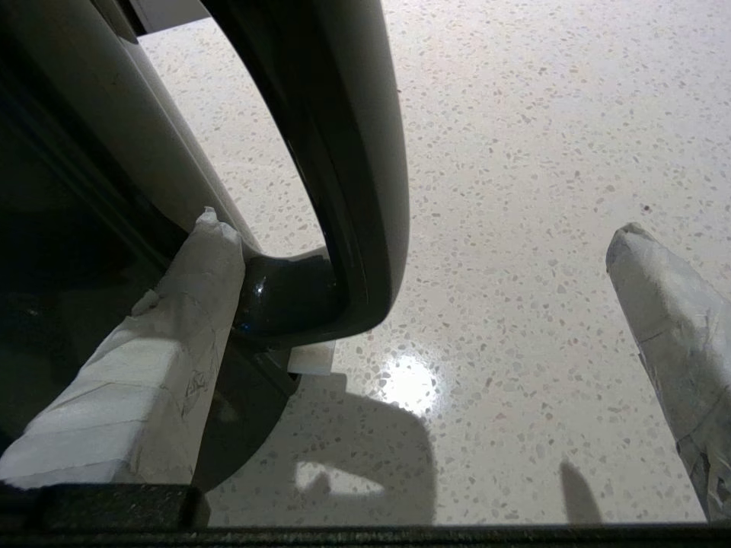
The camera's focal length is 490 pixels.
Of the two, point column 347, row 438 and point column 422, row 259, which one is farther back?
point column 422, row 259

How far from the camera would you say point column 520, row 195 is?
26.6 cm

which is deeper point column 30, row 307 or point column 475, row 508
point column 475, row 508

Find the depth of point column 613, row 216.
25.3 cm

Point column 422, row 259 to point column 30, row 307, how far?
18.0 cm

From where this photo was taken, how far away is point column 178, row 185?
11.0 cm

